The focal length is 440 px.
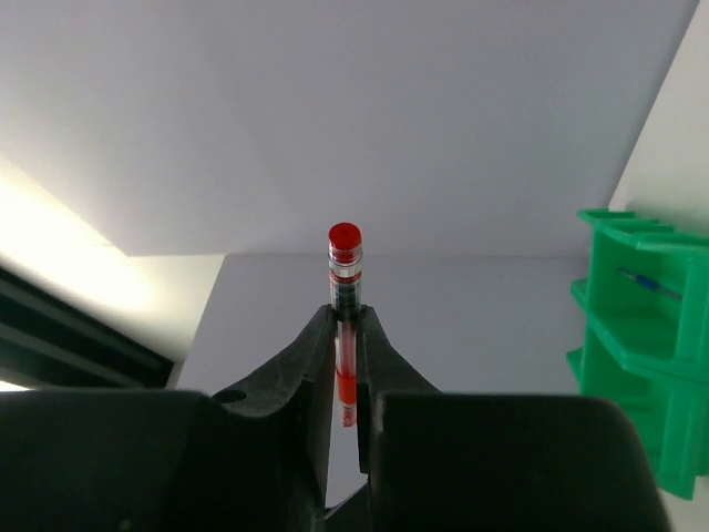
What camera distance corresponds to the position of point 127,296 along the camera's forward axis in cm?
191.9

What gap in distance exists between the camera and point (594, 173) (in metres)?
0.711

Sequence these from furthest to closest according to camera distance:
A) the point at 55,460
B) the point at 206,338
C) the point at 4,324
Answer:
the point at 4,324
the point at 206,338
the point at 55,460

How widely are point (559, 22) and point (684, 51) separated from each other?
0.463ft

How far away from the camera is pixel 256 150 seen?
2.579 ft

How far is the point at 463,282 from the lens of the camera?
0.967m

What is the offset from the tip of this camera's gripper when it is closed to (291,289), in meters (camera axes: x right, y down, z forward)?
(-0.173, 0.047, 0.930)

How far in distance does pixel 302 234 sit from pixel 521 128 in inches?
21.48

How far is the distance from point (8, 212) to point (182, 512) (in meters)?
1.773

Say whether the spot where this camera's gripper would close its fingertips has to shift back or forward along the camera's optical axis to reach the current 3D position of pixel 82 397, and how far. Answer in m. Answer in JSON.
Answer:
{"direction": "back", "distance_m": 0.115}

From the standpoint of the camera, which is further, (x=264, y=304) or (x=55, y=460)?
(x=264, y=304)

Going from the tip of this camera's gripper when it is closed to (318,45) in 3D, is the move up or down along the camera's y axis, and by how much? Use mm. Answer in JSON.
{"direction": "up", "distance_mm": 310}

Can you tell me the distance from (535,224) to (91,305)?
85.05 inches

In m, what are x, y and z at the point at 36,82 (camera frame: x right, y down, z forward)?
(-0.553, -0.304, 0.724)

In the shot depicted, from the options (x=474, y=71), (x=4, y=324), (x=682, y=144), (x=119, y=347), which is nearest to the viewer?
(x=682, y=144)

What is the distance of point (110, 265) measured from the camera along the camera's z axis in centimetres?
163.5

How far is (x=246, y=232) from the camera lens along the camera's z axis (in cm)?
104.8

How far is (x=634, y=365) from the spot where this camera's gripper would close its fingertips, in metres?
0.390

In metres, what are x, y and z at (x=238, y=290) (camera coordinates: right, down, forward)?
(-0.323, 0.072, 1.120)

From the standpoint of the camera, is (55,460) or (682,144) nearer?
(55,460)

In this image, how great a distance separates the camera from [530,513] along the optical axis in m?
0.029

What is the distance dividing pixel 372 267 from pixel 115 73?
2.057 feet

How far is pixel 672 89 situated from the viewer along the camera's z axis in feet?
1.697

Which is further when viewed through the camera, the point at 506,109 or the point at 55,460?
the point at 506,109

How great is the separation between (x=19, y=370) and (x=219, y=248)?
1.662 meters

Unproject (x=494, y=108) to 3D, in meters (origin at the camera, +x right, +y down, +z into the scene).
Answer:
(0.189, -0.224, 0.626)

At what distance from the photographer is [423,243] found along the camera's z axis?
0.973 m
